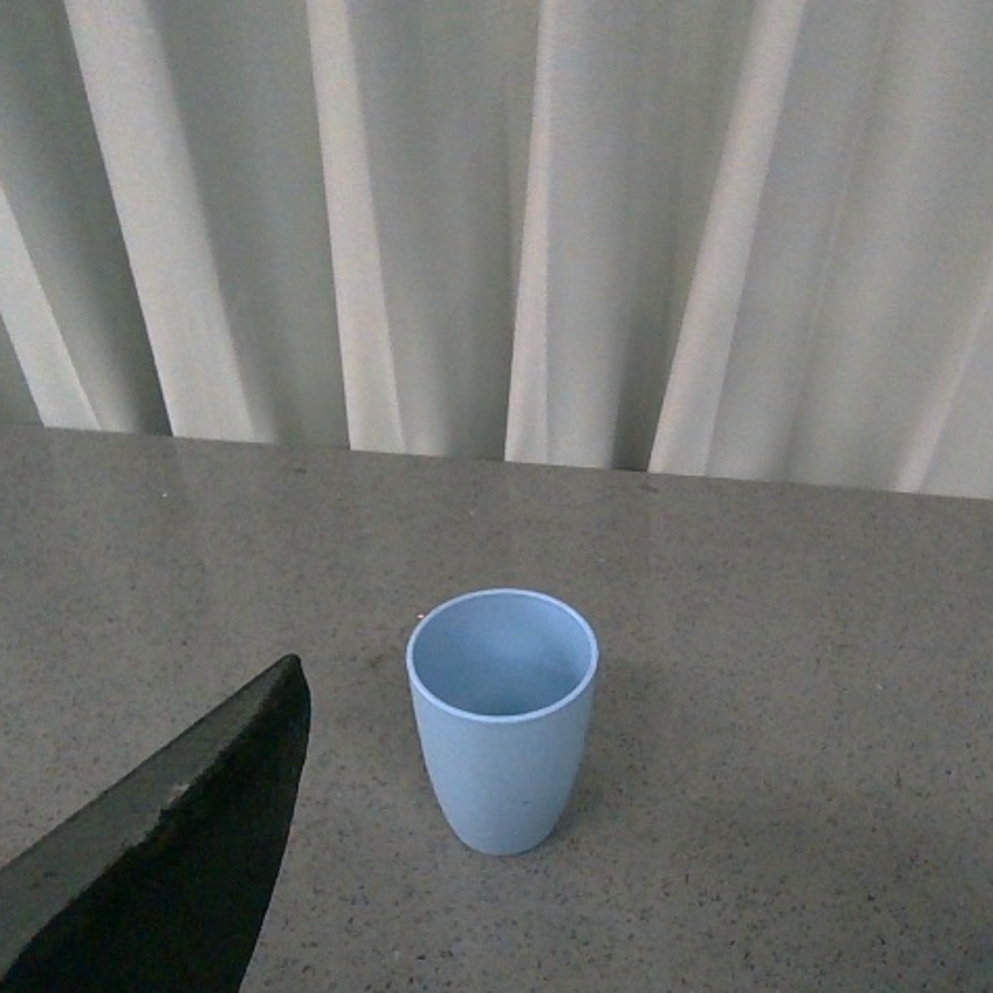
Is the width of the cup at (503, 658) above 3 centimetres?
Answer: Yes
What size is the cup at (503, 658) along its longest edge? Tell me briefly.
Answer: Estimated 12 centimetres.
